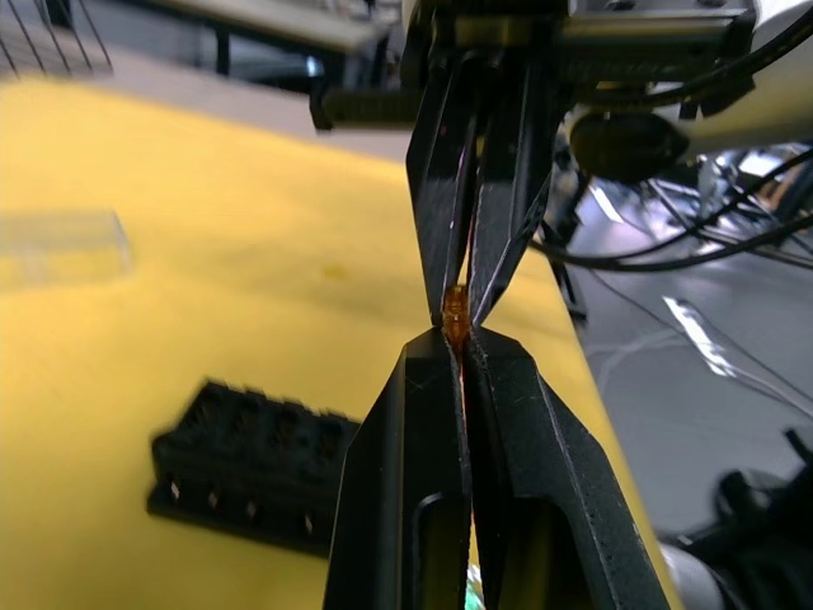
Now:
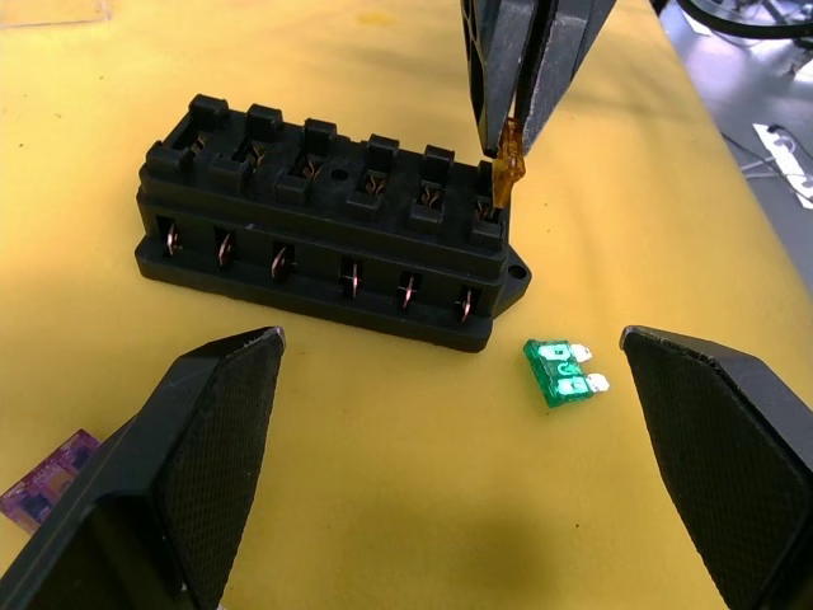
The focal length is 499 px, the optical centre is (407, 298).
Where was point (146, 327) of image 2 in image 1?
[148, 560]
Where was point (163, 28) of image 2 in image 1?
[171, 283]
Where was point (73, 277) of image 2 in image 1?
[92, 516]
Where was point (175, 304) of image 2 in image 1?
[171, 538]
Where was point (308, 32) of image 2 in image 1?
[282, 286]
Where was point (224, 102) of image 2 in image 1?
[225, 386]
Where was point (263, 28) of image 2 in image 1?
[248, 283]
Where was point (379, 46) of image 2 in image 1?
[336, 299]
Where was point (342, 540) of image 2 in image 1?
out of view
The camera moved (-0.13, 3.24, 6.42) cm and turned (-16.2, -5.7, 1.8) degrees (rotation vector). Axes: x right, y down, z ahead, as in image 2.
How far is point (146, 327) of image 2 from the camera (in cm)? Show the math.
Same point in image 1: (148, 560)
Lens distortion: small
Corrected for the turn = (148, 560) rotated by (16.2, 5.7, -1.8) degrees = (234, 399)
Parallax in x = 234 − 146 = 88 px
Pixels from centre = 234 − 407 = -173 px
Depth = (focal length × move right − pixels from centre × move ahead) ÷ parallax = (499 × (-0.13) − (-173) × 6.42) ÷ 88 = (-64.87 − (-1110.66)) ÷ 88 = 1045.79 ÷ 88 = 11.9 cm
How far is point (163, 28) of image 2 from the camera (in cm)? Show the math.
Same point in image 1: (171, 283)
Lens distortion: small
Corrected for the turn = (171, 283) rotated by (16.2, 5.7, -1.8) degrees = (217, 147)
Parallax in y = 147 − 28 = 119 px
Pixels from centre = 147 − 298 = -151 px
Depth = (focal length × move down − pixels from centre × move ahead) ÷ parallax = (499 × 3.24 − (-151) × 6.42) ÷ 119 = (1616.76 − (-969.42)) ÷ 119 = 2586.18 ÷ 119 = 21.7 cm
